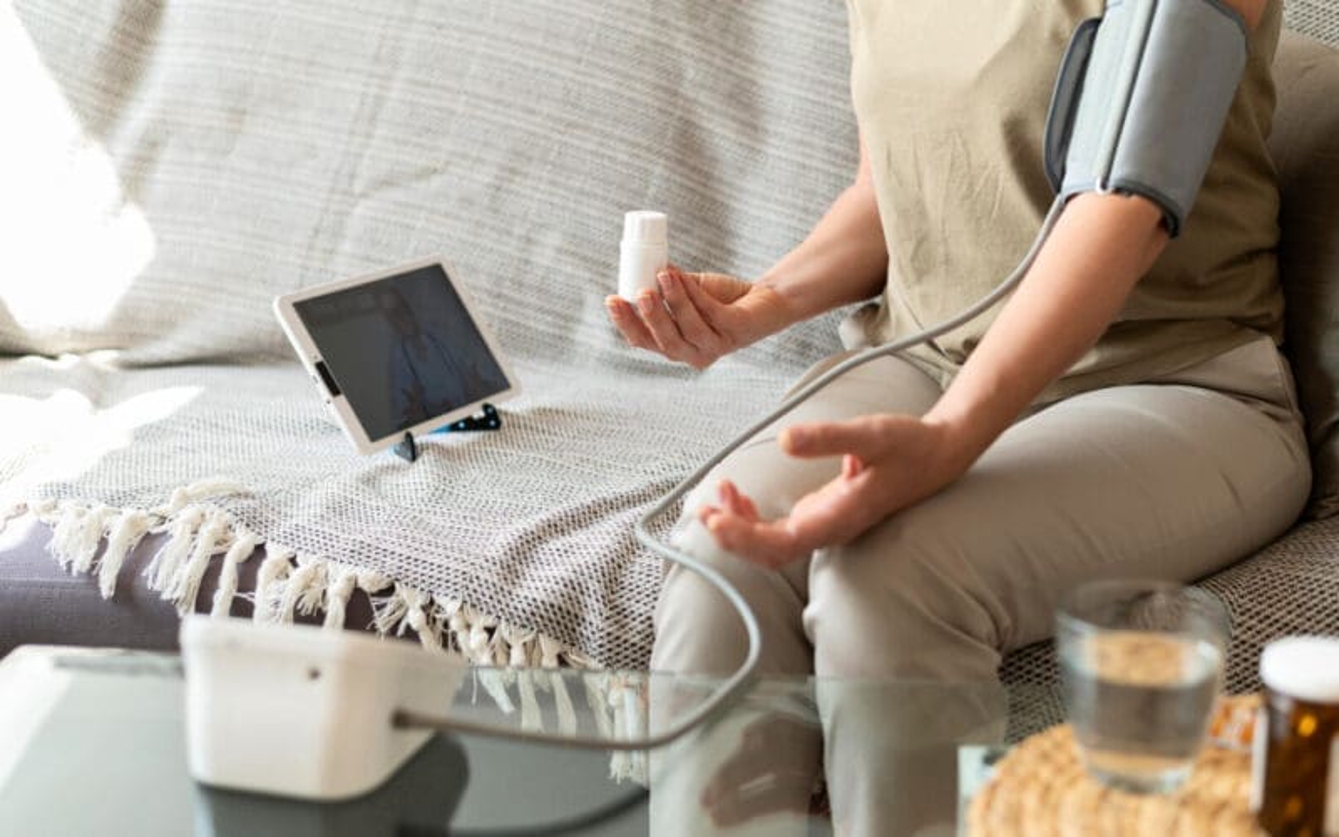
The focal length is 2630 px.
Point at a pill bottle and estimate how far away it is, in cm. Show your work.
Location: (641, 251)
Edges: (630, 302), (651, 213)
Size in the image = √((651 − 630)² + (302 − 213)²) = 91 px
Actual size ≈ 6.8 cm
Distance from the camera = focal length × actual size ÷ size in the image = 2630 × 6.8 ÷ 91 = 196.5 cm
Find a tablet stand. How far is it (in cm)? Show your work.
Location: (452, 427)
Edges: (394, 452), (499, 415)
Size in the image = √((499 − 394)² + (452 − 415)²) = 111 px
Actual size ≈ 9.5 cm
Distance from the camera = focal length × actual size ÷ size in the image = 2630 × 9.5 ÷ 111 = 225.1 cm
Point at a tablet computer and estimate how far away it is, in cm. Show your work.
Location: (395, 352)
Edges: (275, 313), (519, 387)
Size in the image = √((519 − 275)² + (387 − 313)²) = 255 px
Actual size ≈ 21.5 cm
Distance from the camera = focal length × actual size ÷ size in the image = 2630 × 21.5 ÷ 255 = 221.7 cm
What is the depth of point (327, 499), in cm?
205.2
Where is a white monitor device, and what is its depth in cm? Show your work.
Location: (305, 705)
Edges: (188, 705), (449, 705)
Size in the image = 449 − 188 = 261 px
Actual size ≈ 15.4 cm
Distance from the camera = focal length × actual size ÷ size in the image = 2630 × 15.4 ÷ 261 = 155.2 cm
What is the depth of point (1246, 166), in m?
1.930
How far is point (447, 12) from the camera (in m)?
2.451
